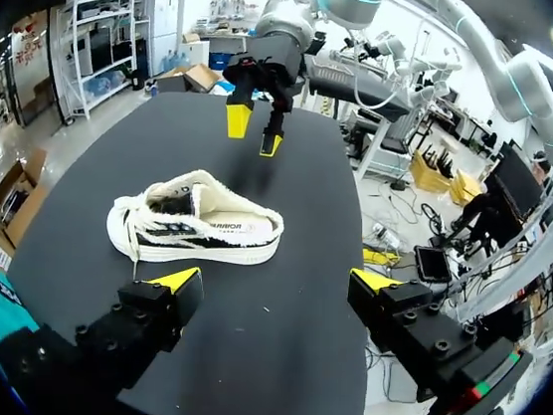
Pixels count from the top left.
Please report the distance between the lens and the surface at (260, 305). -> 25.1 cm
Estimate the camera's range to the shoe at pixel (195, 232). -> 21.9 cm
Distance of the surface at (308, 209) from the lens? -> 37.0 cm
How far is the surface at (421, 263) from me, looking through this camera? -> 81.1 cm
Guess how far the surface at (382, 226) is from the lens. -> 138.3 cm
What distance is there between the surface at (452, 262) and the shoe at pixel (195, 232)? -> 126.6 cm
